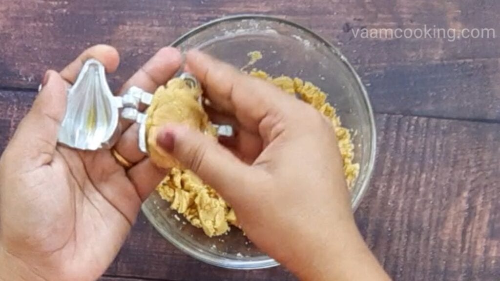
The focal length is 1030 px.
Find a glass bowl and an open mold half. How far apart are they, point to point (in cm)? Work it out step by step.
Glass bowl: at (276, 61), depth ~ 84.1 cm
Open mold half: at (90, 111), depth ~ 75.0 cm
Gap in the image plane ~ 14.4 cm
Depth gap = 84.1 - 75.0 = 9.1 cm
Straight-line distance = sqrt(gap in the image plane**2 + depth gap**2) = sqrt(14.4**2 + 9.1**2) = 17.0 cm
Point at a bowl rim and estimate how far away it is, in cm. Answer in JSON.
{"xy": [371, 127], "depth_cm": 79.8}
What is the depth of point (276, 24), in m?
0.81
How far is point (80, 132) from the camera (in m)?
0.75
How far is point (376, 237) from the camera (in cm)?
83.1
